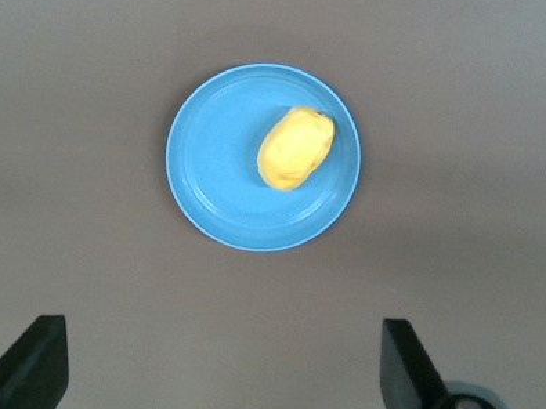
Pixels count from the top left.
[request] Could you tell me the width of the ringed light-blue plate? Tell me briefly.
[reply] 200 mm or so.
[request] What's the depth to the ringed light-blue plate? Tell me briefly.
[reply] About 557 mm.
